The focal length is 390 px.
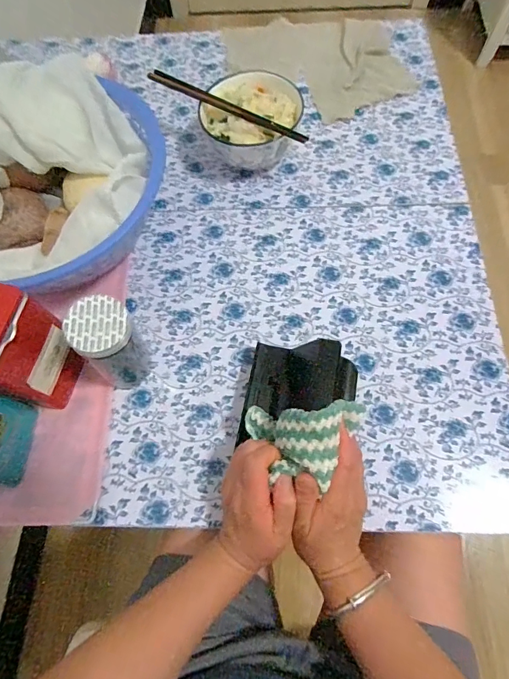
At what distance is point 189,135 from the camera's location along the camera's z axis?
606 millimetres

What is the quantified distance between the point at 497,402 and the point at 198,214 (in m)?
0.434

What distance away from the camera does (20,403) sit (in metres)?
0.401

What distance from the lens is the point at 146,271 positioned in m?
0.507

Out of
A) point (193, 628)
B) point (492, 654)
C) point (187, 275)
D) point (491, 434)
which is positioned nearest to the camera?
point (193, 628)

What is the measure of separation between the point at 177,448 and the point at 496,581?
0.852 meters

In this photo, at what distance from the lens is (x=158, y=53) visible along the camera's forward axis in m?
0.682

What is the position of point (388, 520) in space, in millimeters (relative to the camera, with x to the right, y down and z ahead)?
(132, 179, 390)

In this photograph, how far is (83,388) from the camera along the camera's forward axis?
0.445 m

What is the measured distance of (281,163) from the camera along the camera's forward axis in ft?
1.865

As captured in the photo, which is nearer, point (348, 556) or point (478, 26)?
point (348, 556)

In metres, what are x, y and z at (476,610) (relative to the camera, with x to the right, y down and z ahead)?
(0.474, 0.577, 0.838)

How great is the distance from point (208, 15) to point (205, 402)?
1949 mm

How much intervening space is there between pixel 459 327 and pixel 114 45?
2.401ft

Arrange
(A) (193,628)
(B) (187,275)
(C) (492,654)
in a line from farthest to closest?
(C) (492,654)
(B) (187,275)
(A) (193,628)

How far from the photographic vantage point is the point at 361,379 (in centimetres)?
44.1

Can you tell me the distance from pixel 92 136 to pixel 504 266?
1.078 m

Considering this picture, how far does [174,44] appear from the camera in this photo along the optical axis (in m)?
0.689

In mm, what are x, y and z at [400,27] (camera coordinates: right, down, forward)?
(252, -540, 681)

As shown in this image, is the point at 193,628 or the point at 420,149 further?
the point at 420,149

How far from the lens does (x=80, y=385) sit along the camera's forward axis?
446mm

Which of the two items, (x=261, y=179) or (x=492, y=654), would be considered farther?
(x=492, y=654)

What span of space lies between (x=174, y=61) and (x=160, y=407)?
23.68 inches
